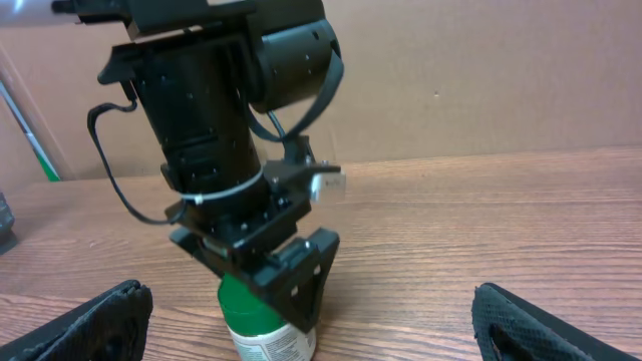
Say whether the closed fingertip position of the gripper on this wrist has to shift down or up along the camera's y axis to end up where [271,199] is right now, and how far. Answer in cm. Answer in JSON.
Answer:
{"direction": "up", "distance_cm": 2.1}

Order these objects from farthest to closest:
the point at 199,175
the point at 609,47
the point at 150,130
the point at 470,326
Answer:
the point at 150,130
the point at 609,47
the point at 470,326
the point at 199,175

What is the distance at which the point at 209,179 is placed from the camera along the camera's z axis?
0.639ft

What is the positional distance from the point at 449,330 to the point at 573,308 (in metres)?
0.11

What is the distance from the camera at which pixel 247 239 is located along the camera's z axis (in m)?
0.19

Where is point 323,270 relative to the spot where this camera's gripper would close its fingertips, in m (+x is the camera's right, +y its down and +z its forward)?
(0.004, 0.029, 0.132)

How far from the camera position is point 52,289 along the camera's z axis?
17.37 inches

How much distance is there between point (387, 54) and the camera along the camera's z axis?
1.796 ft

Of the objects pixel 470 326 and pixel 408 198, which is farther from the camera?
pixel 408 198

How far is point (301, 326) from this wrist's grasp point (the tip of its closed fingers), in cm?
15.4

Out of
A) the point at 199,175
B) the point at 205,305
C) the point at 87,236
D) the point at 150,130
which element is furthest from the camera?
the point at 150,130

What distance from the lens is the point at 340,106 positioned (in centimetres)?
60.7

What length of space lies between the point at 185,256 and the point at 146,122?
0.43m

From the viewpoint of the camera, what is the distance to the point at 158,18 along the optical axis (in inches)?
5.90

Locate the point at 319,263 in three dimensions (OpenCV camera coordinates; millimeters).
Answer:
(1, 55, 213)

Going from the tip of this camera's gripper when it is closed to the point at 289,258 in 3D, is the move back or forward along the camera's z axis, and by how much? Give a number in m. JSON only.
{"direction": "forward", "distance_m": 0.109}

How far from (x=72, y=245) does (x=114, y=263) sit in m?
0.14

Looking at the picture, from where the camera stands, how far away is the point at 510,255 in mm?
351

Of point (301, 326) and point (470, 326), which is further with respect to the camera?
point (470, 326)

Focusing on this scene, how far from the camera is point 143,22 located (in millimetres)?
148

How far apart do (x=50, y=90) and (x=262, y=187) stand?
0.84m

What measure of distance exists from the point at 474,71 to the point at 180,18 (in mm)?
501

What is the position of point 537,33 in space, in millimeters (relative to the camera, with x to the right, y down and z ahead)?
(328, -218, 482)

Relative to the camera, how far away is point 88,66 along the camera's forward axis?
711mm

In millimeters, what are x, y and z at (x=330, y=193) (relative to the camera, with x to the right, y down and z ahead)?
(10, 12, 278)

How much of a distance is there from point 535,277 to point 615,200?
192 mm

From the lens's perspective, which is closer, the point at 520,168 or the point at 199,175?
the point at 199,175
